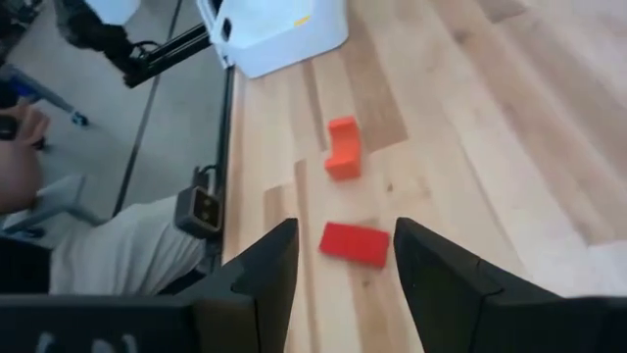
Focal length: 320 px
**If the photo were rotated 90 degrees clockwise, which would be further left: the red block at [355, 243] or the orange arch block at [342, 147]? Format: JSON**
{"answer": "the red block"}

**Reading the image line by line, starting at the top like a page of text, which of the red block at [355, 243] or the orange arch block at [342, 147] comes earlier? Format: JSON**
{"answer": "the orange arch block"}

